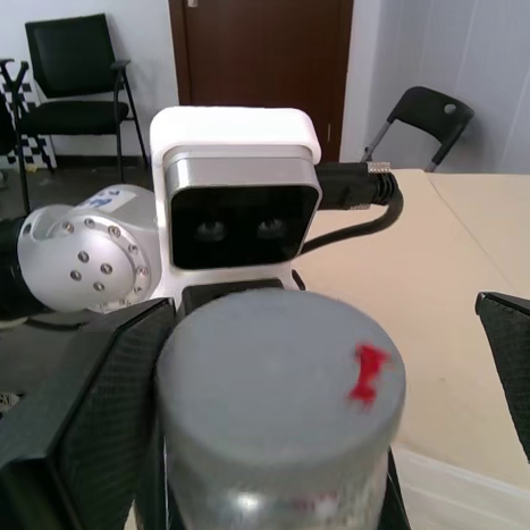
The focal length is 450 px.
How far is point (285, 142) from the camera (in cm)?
12.1
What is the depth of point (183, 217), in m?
0.12
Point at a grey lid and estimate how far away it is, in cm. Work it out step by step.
Pixel: (259, 368)
Opposite edges: (159, 391), (404, 391)
Size in the image = 404 - 159 = 245 px
Real size ~ 4.2 cm
Depth = focal length * real size / size in the image = 450 * 4.2 / 245 = 7.7 cm
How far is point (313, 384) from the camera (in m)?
0.07
